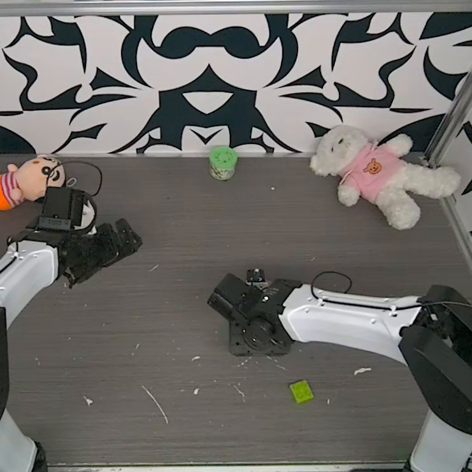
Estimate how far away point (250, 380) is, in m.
0.88
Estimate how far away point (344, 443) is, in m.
0.81
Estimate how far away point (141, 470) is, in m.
0.79
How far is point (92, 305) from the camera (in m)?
0.96
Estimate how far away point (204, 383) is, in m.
0.87
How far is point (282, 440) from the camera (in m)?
0.81
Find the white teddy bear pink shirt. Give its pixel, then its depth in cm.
(376, 173), 108.9 cm
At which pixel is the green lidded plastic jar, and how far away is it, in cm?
(223, 158), 115.5 cm
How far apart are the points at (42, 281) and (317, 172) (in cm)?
77.2
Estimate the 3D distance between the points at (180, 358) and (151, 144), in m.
0.56
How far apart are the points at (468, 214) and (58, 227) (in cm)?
96.6
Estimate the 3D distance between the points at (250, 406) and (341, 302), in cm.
36.7
